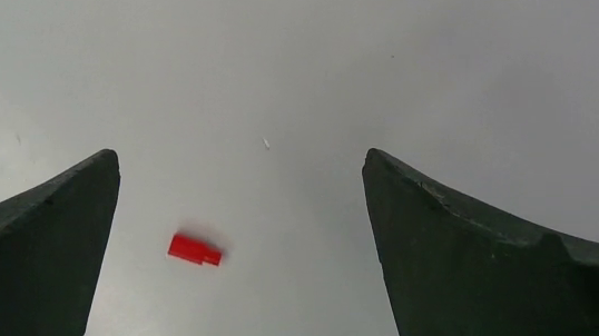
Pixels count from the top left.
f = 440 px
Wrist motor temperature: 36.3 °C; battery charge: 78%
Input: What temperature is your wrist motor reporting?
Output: My wrist motor is at 36.3 °C.
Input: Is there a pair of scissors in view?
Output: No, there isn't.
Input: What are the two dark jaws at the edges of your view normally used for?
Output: Gripping and picking up objects.
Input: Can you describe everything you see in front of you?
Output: I'm looking at a plain, pale grey surface with a few tiny specks or marks on it. A small red object, which looks like a plastic block with a narrower end, lies toward the lower left. Two dark gripper fingers reach in from the left and right sides, and the red object sits between them.
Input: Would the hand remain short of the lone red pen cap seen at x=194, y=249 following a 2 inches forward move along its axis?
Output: No
